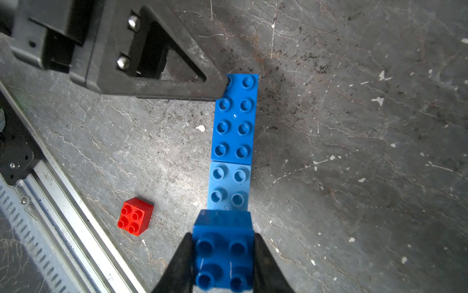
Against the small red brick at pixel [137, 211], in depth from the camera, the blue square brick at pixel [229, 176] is closer.
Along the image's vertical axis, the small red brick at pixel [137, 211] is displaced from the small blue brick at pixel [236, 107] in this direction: down.
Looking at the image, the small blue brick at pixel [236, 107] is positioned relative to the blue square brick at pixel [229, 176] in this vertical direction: up.
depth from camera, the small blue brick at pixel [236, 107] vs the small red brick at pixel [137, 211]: closer
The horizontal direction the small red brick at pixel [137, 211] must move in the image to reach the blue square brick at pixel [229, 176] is right.
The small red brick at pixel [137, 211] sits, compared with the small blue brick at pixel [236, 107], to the left in the photo.
